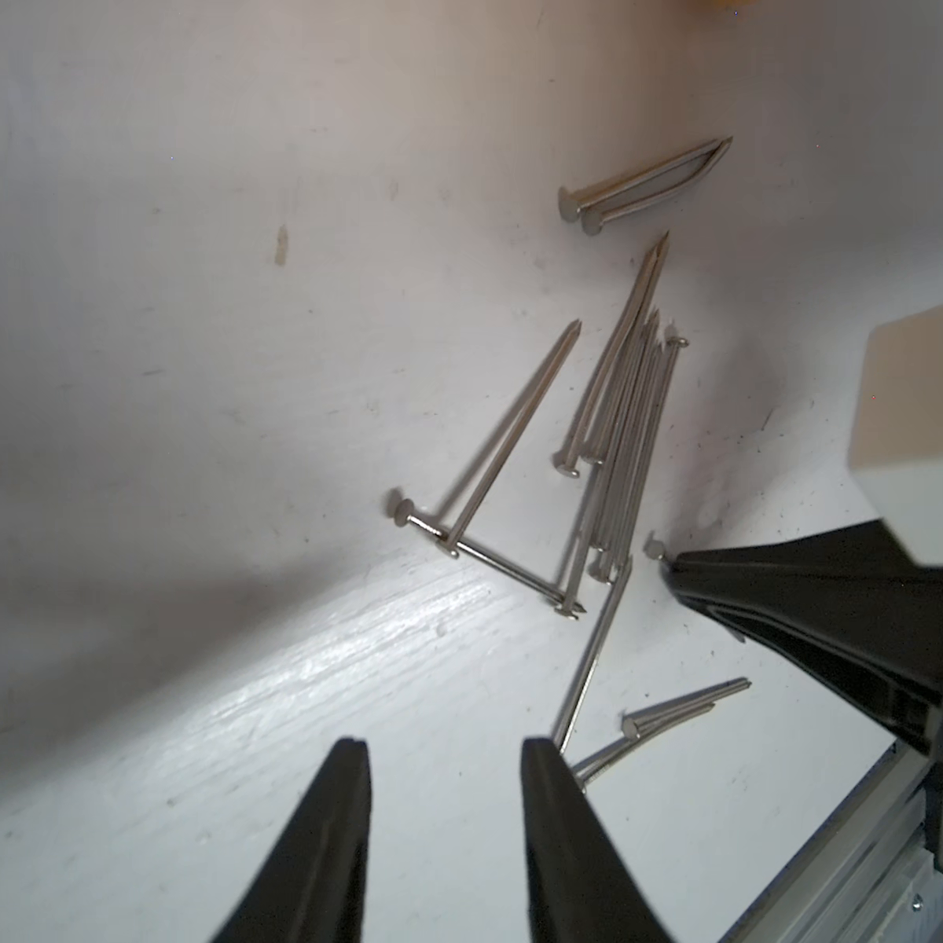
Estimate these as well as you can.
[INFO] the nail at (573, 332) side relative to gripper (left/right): Right
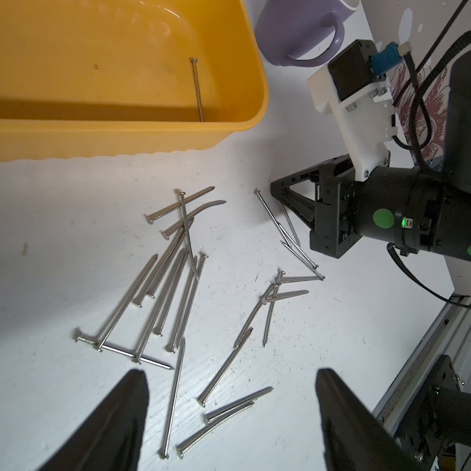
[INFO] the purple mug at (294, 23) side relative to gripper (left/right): Right
